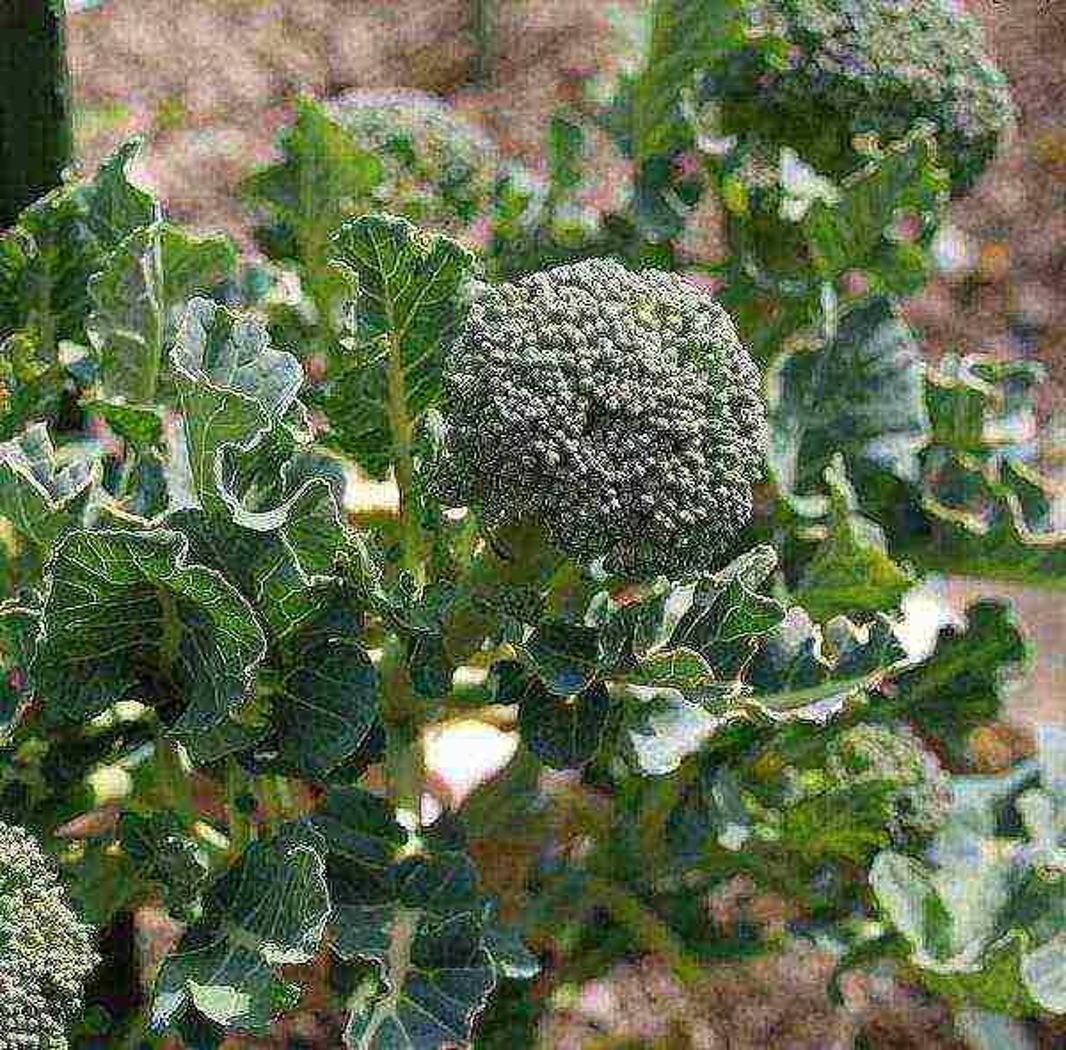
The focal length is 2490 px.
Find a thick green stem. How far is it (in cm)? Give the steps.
Location: (404, 461)
Opposite edges: (389, 318), (418, 581)
Apparent size = √((418 - 389)² + (581 - 318)²) = 265 px
Physical size ≈ 11.5 cm
Depth = focal length × physical size / apparent size = 2490 × 11.5 / 265 = 108.1 cm
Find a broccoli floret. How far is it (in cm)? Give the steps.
Location: (606, 416)
Opposite edges: (461, 334), (748, 501)
Apparent size = √((748 - 461)² + (501 - 334)²) = 332 px
Physical size ≈ 12.7 cm
Depth = focal length × physical size / apparent size = 2490 × 12.7 / 332 = 95.2 cm
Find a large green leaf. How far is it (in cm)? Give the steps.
Location: (393, 333)
Opposite edges: (372, 473), (411, 224)
Apparent size = √((411 - 372)² + (473 - 224)²) = 252 px
Physical size ≈ 10.6 cm
Depth = focal length × physical size / apparent size = 2490 × 10.6 / 252 = 104.7 cm
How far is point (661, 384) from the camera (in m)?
0.941
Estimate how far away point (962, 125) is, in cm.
120.1
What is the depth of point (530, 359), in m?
0.936
